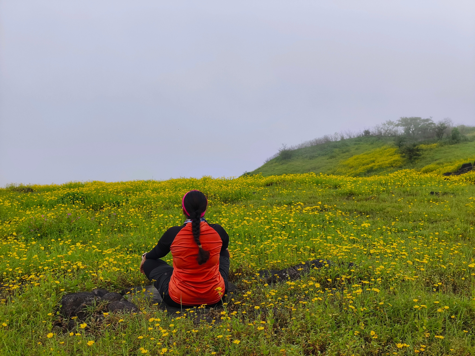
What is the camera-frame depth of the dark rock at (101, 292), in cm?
403.5
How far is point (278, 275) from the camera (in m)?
4.547
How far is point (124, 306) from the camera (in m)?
3.607
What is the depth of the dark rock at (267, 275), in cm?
479.3
